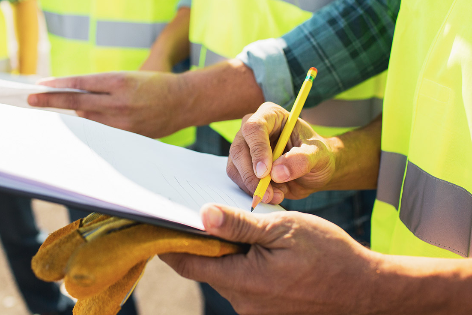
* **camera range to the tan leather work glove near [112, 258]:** 45 centimetres
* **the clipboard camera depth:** 44 centimetres
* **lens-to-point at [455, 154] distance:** 57 centimetres
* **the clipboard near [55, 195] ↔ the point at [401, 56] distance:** 42 centimetres
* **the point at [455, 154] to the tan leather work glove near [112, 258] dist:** 35 centimetres
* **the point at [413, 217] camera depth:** 63 centimetres
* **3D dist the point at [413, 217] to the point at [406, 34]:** 20 centimetres
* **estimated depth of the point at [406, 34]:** 64 centimetres
